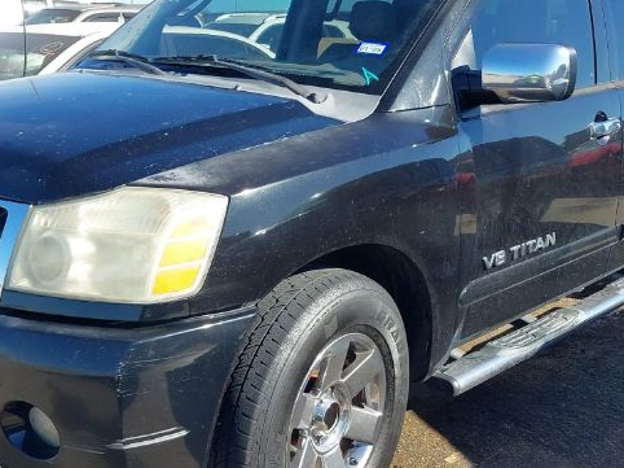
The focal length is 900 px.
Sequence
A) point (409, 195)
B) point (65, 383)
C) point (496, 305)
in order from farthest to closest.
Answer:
point (496, 305), point (409, 195), point (65, 383)

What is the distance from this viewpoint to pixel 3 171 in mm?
2283

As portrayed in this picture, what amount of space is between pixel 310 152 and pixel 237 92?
0.50 meters

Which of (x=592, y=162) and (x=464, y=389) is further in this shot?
(x=592, y=162)

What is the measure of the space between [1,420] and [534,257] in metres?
2.05

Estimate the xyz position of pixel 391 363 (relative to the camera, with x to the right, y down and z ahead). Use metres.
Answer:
(0.25, 0.40, 2.80)

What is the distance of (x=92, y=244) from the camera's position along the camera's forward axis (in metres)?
2.18

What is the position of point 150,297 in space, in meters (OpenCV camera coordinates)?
(-0.39, 0.15, 2.14)

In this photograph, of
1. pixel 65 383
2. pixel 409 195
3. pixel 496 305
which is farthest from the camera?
pixel 496 305

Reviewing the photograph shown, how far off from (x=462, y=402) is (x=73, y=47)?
12.6 feet

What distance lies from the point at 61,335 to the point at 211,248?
0.42m

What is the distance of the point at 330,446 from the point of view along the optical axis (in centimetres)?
268

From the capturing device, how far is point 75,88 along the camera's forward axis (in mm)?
2975

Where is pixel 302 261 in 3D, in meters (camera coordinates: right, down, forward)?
(-0.03, 0.07, 2.43)

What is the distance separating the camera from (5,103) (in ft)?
9.19

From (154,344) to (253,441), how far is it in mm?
393

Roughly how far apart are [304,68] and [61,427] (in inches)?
60.7

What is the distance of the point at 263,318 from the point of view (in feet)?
7.69

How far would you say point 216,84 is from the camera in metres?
2.99

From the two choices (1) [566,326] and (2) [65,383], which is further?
(1) [566,326]

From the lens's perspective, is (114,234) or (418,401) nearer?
(114,234)

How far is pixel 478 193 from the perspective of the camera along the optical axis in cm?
302

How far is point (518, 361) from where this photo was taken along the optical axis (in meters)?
3.28
